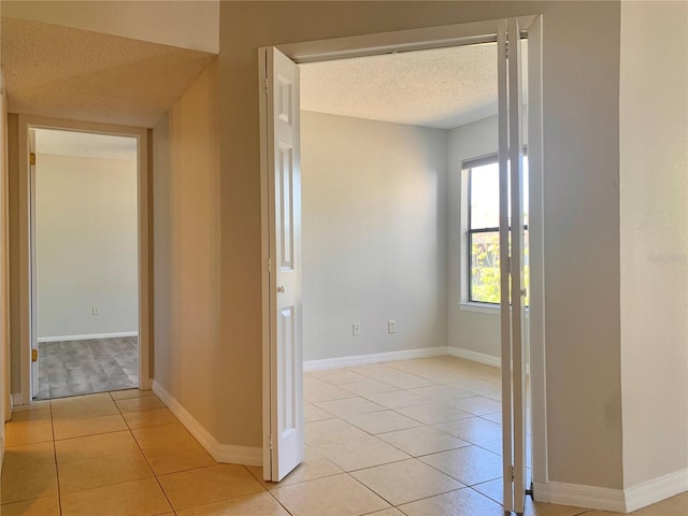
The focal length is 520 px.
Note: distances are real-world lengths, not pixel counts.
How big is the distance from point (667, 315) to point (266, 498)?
196 cm

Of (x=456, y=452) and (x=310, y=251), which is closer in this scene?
(x=456, y=452)

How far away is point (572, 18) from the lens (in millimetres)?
2223

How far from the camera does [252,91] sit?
2682 mm

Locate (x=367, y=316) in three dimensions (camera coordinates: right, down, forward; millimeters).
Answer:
(234, 594, 5277)

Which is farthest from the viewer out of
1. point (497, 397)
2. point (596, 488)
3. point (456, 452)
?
point (497, 397)

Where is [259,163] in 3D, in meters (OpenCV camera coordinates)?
(-0.43, -0.47, 2.63)

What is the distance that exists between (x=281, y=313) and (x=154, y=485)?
1009 millimetres

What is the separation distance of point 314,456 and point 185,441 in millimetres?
814

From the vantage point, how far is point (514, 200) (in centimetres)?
212

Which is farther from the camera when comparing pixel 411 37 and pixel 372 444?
pixel 372 444

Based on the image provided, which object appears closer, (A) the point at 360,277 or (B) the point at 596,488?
(B) the point at 596,488

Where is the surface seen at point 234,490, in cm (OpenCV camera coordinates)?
(-50, 106, 238)

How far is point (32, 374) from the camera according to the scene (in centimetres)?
396

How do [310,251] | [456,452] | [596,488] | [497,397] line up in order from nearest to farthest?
[596,488] < [456,452] < [497,397] < [310,251]

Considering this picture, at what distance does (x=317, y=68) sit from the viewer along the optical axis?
3854 mm

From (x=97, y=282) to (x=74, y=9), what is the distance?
537cm

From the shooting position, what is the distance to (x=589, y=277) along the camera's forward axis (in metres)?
2.21

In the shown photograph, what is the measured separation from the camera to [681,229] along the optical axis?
2.38 meters

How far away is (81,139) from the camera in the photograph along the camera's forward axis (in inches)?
236

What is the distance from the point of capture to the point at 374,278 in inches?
210

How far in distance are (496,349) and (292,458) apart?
3.10 metres

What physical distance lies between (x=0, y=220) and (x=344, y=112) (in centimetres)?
313
